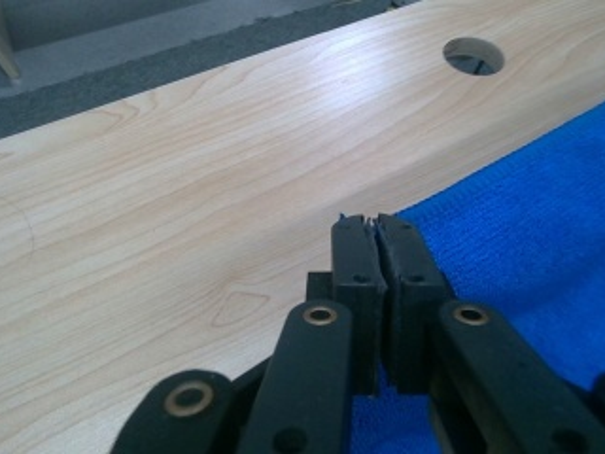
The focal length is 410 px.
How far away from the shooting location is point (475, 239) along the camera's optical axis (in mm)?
128

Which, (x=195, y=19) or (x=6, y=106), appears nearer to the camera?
(x=6, y=106)

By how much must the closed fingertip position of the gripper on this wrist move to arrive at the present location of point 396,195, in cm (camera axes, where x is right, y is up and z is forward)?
(4.0, 2.6, 13.5)

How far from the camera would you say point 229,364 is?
199 millimetres

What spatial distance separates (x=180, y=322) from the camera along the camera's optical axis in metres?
0.211

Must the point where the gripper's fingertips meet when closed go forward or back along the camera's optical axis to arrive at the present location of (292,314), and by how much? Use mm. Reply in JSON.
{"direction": "back", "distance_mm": 40}

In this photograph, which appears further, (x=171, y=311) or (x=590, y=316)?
(x=171, y=311)

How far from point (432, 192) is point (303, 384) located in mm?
213

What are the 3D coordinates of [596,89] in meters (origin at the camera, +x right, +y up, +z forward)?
(0.223, 0.104, 0.295)

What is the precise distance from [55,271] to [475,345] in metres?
0.231

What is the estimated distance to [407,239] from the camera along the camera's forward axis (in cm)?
9.6

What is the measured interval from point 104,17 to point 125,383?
4.910 feet

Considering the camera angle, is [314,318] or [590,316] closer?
[314,318]

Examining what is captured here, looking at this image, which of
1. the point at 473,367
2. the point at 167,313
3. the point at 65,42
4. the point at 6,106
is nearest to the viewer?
the point at 473,367

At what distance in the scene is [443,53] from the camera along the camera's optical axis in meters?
0.324

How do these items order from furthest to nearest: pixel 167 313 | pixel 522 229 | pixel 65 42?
pixel 65 42, pixel 167 313, pixel 522 229

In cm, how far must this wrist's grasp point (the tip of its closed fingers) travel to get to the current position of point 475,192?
5.2

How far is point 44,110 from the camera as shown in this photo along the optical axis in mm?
1143

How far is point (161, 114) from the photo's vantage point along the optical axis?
29.1 centimetres

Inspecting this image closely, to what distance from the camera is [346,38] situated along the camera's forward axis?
1.094 ft

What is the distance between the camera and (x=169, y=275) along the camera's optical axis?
225 millimetres

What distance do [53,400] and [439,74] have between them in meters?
0.315

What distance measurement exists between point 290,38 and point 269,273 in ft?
4.025

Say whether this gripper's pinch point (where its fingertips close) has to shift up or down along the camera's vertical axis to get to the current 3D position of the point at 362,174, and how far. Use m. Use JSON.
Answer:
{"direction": "up", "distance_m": 0.040}

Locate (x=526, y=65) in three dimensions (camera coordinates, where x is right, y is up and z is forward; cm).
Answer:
(17.7, 12.8, 31.2)

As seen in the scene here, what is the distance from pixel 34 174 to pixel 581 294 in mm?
309

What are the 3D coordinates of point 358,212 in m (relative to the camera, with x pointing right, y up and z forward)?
(0.033, 0.008, 0.242)
